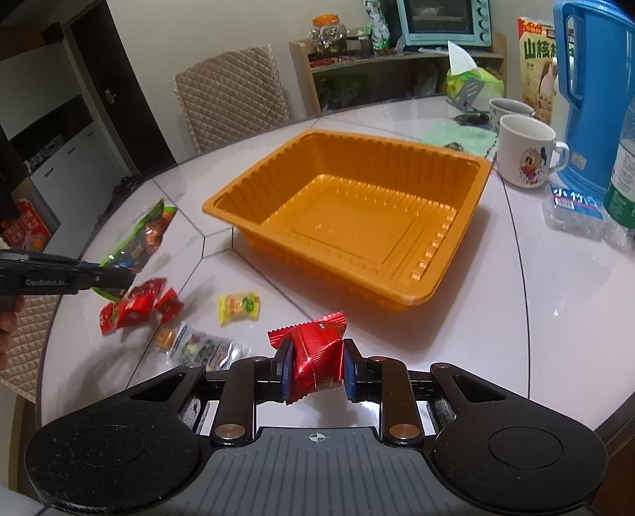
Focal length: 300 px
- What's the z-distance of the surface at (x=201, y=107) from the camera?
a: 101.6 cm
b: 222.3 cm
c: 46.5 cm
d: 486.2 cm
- a: 101.6 cm
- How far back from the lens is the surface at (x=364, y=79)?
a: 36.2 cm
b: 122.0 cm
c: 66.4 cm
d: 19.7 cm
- b: 122.0 cm
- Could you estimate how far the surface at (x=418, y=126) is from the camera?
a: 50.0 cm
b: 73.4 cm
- a: 50.0 cm
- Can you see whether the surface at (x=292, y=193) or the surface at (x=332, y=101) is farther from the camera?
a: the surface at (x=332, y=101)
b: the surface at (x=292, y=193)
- a: the surface at (x=332, y=101)
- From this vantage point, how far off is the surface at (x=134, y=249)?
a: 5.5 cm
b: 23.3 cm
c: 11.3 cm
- b: 23.3 cm
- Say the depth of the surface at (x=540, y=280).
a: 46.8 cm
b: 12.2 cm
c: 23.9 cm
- c: 23.9 cm
